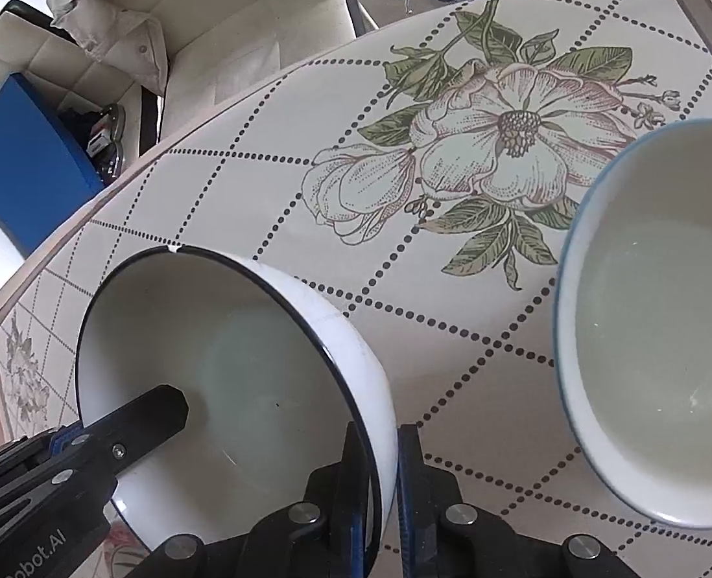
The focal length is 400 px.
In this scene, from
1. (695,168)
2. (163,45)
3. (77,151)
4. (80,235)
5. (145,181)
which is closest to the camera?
(695,168)

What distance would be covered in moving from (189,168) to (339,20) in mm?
473

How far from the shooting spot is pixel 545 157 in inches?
5.76

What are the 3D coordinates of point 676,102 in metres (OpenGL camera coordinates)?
(0.138, 0.089, -0.120)

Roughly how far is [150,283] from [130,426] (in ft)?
0.162

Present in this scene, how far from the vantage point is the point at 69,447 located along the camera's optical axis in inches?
3.64

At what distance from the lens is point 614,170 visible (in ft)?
0.268

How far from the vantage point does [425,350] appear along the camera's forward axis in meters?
0.165

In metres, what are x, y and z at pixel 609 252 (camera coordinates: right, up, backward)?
(0.100, 0.017, -0.135)

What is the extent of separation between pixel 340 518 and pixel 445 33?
199 millimetres

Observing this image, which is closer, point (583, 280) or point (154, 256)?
point (154, 256)

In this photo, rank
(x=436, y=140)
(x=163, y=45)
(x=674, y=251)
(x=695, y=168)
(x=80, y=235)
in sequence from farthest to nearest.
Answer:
(x=163, y=45) > (x=80, y=235) > (x=436, y=140) > (x=674, y=251) > (x=695, y=168)

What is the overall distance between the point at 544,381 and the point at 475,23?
16.9 centimetres

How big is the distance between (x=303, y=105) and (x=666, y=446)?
0.236 m

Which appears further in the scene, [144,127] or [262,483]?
[144,127]

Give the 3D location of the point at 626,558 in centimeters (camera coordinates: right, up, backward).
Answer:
(12.5, -12.2, -12.1)

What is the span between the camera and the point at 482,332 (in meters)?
0.156

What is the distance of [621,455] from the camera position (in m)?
0.084

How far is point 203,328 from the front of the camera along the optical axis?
130 millimetres

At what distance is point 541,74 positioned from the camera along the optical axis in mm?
146

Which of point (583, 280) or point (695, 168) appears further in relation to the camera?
point (583, 280)

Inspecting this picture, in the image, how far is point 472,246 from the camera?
6.23 inches
